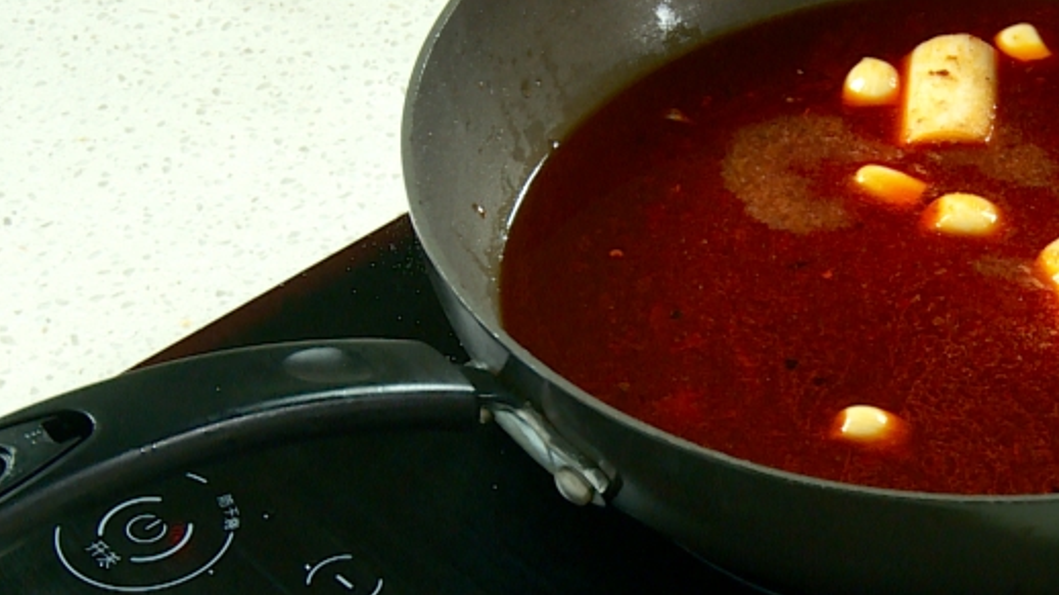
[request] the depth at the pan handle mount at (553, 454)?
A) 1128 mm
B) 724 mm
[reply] B) 724 mm
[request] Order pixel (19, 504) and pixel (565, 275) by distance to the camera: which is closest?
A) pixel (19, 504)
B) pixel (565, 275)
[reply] A) pixel (19, 504)
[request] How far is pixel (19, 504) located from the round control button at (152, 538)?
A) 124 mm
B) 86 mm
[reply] A) 124 mm
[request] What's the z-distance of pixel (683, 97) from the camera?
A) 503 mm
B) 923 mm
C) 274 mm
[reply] B) 923 mm
